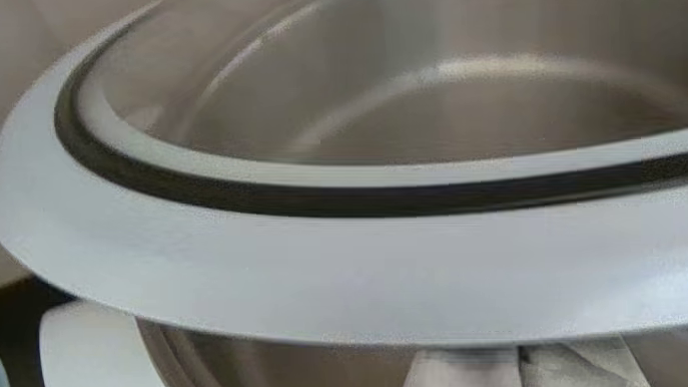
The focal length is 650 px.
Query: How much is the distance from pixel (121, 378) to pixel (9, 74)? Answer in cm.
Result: 27.9 cm
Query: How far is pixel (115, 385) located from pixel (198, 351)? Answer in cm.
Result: 4.2 cm
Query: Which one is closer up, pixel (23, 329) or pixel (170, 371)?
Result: Pixel (170, 371)
